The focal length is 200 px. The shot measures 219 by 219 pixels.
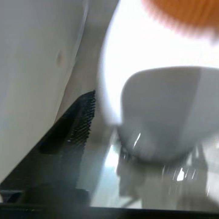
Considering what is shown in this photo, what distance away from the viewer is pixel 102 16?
0.330 m

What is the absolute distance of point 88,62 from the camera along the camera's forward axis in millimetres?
322

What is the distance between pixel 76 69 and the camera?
324mm

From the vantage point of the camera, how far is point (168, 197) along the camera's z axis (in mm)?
251

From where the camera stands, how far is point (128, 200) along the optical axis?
0.266 meters

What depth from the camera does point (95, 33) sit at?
0.329 meters

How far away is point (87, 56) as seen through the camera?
1.065ft

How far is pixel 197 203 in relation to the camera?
24.1 cm

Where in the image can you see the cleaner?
(170, 100)
